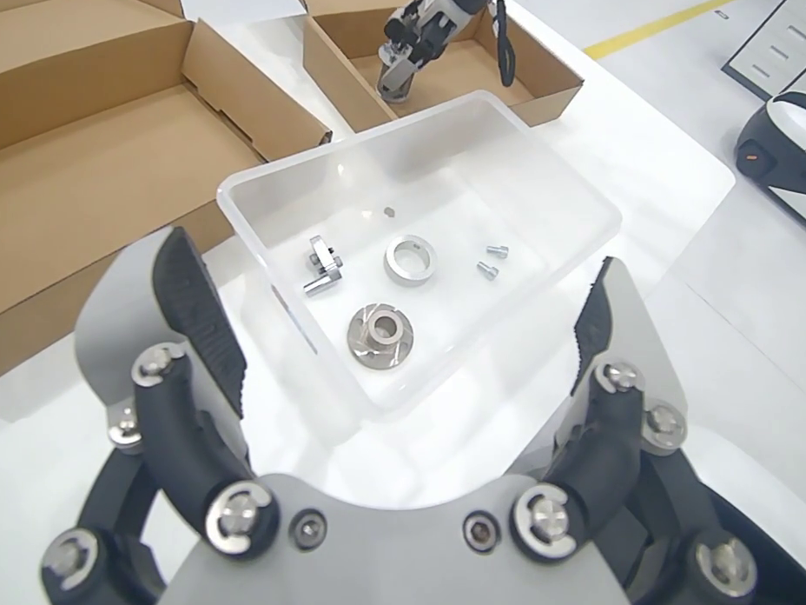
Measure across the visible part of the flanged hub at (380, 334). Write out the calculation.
Real size ≈ 5.5 cm
Edges: (380, 303), (380, 369)
Apparent size = 369 - 303 = 66 px
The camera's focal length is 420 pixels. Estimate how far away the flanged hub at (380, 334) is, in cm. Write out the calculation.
Distance from the camera = focal length · real size / apparent size = 420 · 5.5 / 66 = 35.0 cm
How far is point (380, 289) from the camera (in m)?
0.390
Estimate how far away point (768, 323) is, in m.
1.290
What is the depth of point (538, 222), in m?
0.448
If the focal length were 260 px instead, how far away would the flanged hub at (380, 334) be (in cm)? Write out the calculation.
Distance from the camera = focal length · real size / apparent size = 260 · 5.5 / 66 = 21.7 cm
